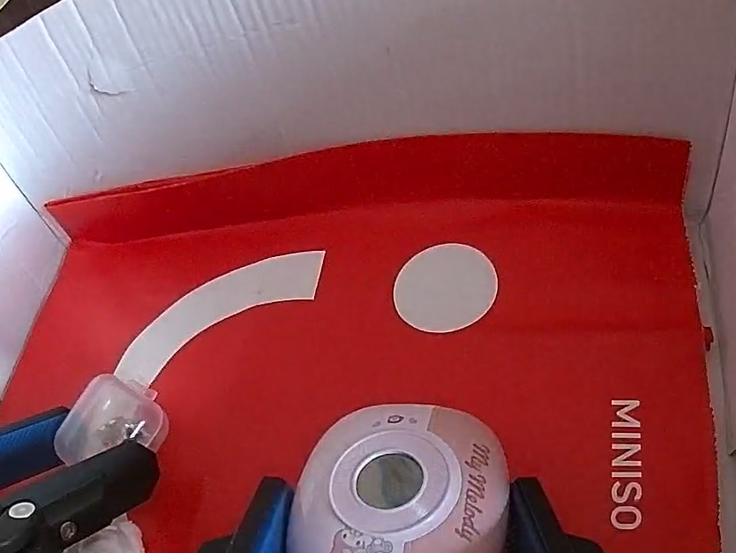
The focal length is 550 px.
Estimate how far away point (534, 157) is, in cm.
15.5
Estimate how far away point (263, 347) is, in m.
0.169
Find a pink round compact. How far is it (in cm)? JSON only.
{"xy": [397, 524], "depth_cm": 9.8}
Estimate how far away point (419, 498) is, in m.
0.100
